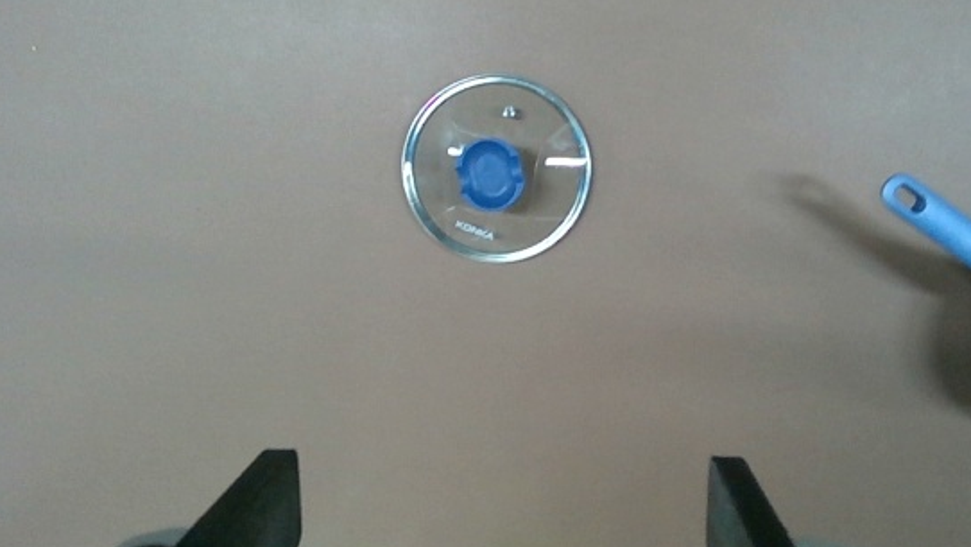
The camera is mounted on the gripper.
Q: I need the distance between the fingertips and the blue knob.
A: 17 in.
